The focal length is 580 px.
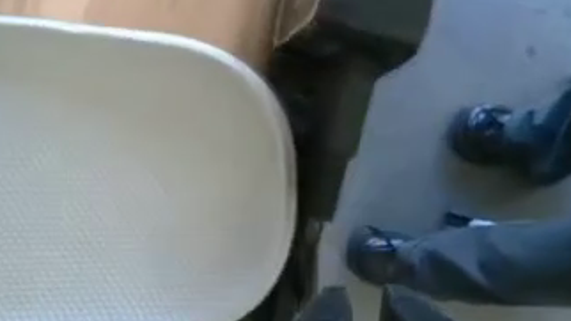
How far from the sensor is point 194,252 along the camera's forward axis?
0.520 feet

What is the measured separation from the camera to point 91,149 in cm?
15.6

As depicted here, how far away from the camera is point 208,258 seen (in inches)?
6.24

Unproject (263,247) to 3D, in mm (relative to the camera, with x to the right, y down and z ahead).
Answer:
(-6, 24, 158)

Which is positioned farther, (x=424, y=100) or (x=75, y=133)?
(x=424, y=100)

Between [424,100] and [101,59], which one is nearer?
[101,59]

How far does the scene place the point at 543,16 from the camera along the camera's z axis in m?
1.075

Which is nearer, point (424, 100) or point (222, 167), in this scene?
point (222, 167)

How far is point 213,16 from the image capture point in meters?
0.175

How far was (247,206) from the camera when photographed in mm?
159

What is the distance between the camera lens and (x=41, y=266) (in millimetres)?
152

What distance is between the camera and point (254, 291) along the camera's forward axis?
15.7 centimetres

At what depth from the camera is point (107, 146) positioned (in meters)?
0.157

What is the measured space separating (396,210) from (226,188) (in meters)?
0.899

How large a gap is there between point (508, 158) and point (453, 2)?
29.5 cm

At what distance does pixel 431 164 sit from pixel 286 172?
3.015 feet

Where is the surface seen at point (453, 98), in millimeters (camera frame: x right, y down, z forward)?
(303, -110, 1043)

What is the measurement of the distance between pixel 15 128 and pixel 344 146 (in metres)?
0.087

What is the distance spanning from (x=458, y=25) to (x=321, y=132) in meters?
0.973

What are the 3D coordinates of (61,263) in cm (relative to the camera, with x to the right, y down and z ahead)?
(-6.0, 2.8, 15.3)

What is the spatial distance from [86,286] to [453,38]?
0.990m
